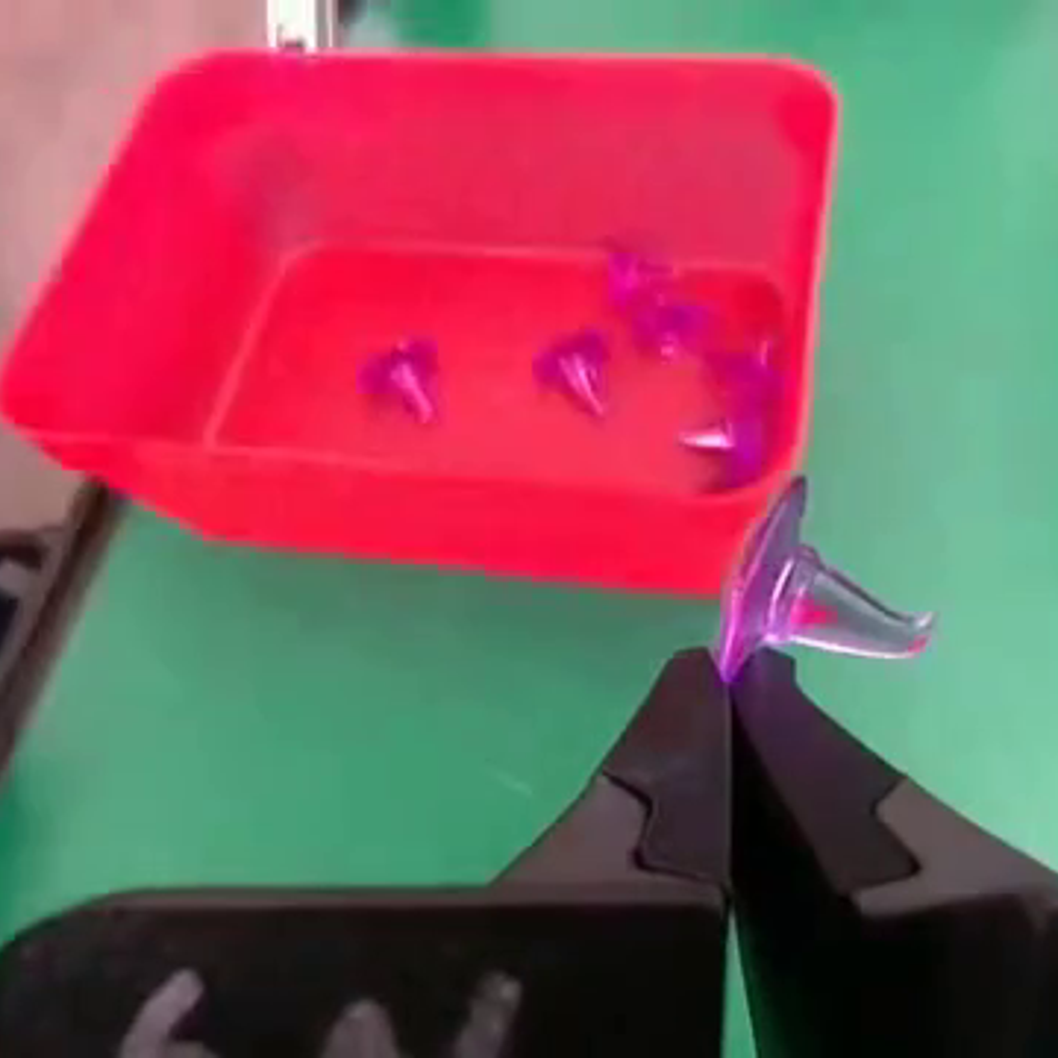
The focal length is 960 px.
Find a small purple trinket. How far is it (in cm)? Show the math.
Pixel: (401, 371)
Opposite edges: (360, 382), (433, 382)
Size in pixels = 433 - 360 = 73 px
Actual size ~ 2.2 cm
Distance from the camera = focal length * actual size / size in pixels = 960 * 2.2 / 73 = 28.9 cm
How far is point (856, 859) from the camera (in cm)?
6.2
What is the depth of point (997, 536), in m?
0.248
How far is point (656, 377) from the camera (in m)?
0.281
